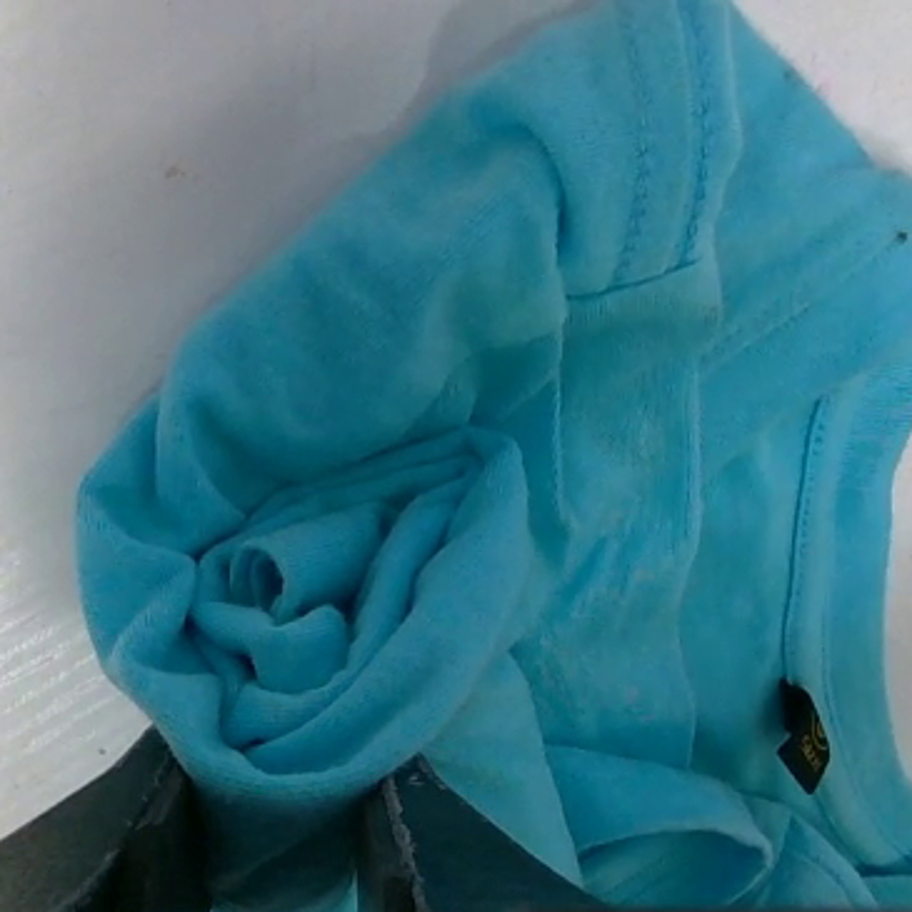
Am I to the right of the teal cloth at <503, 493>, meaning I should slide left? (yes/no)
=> No.
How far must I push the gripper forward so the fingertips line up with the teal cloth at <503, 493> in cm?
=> 2.3 cm forward.
